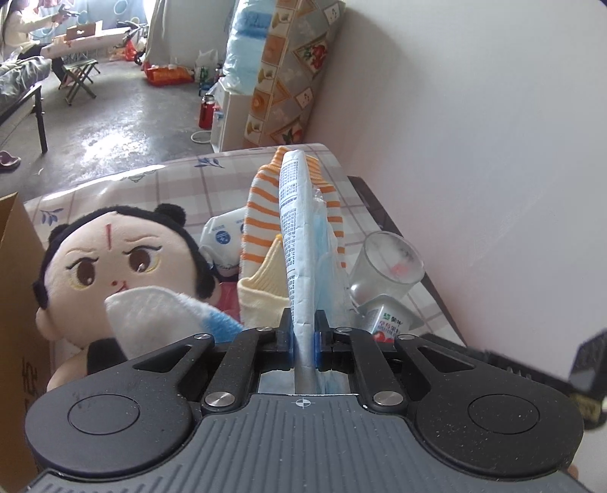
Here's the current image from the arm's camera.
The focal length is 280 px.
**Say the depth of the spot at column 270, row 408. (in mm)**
60 millimeters.

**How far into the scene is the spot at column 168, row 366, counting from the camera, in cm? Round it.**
8 centimeters.

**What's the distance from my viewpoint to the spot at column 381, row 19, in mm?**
547 millimeters.

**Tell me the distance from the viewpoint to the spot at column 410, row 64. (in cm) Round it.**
52 centimeters.

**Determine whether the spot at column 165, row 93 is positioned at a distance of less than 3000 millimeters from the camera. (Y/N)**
Y.

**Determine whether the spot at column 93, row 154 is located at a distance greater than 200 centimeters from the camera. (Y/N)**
N.

